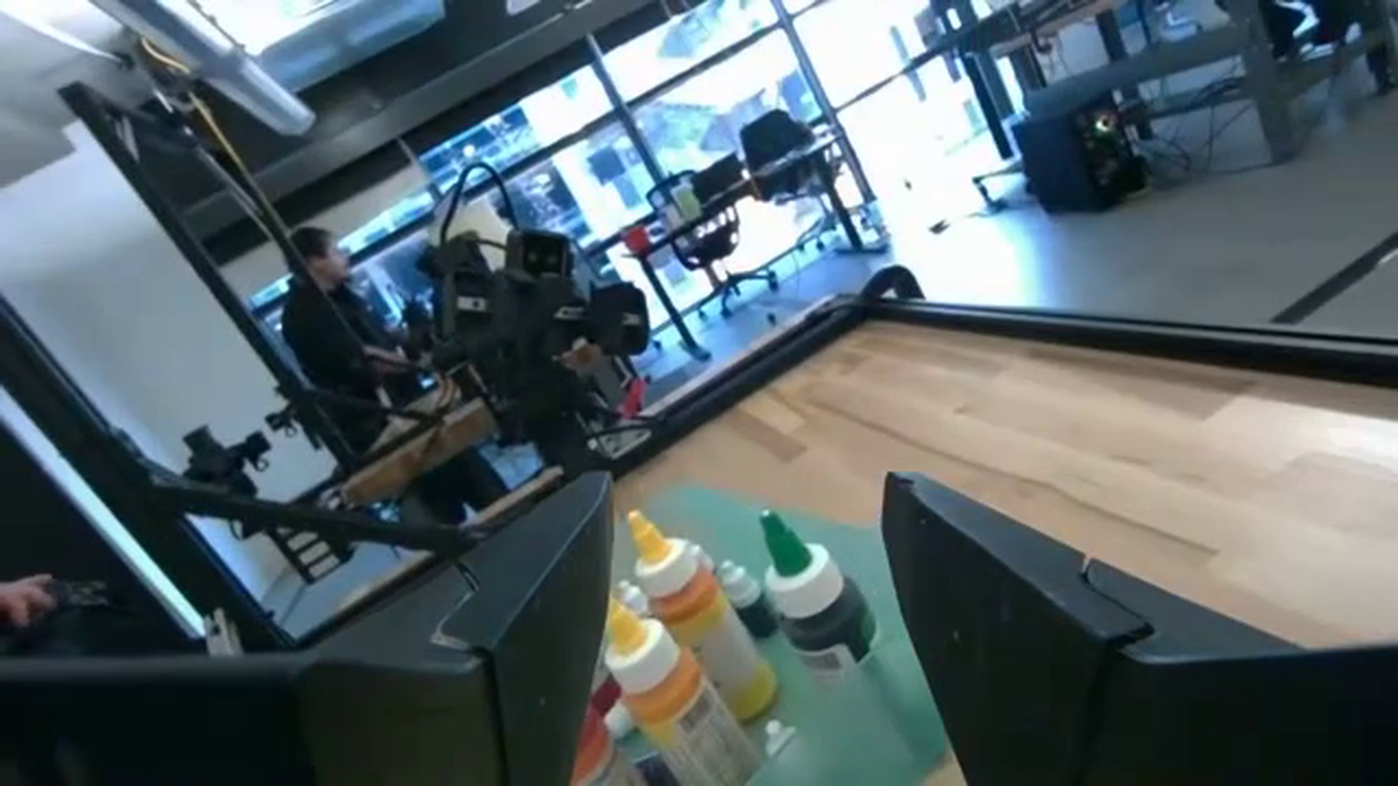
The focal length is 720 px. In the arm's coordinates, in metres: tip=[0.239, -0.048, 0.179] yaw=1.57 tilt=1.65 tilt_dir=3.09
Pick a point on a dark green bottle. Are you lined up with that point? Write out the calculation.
Dark green bottle: at (813, 594)
Where the gripper would land, going straight down: below the image
Offset right in the image ~ -0.021 m
Offset up in the image ~ 0.136 m
Image right, in the arm's axes = (cos(yaw), sin(yaw)) = (cos(1.57), sin(1.57)) = (0.001, 1.000)
Image up, in the arm's axes = (-sin(yaw), cos(yaw)) = (-1.000, 0.001)
Move = offset right * image right + offset up * image up = -0.021 * (0.001, 1.000) + 0.136 * (-1.000, 0.001) = (-0.136, -0.021) m
New position = tip + move = (0.239, -0.048) + (-0.136, -0.021) = (0.103, -0.069) m
Length of the move = sqrt((-0.136)**2 + (-0.021)**2) = 0.138 m
Lined up (within 0.02 m)? 0.138 >= 0.02, so no
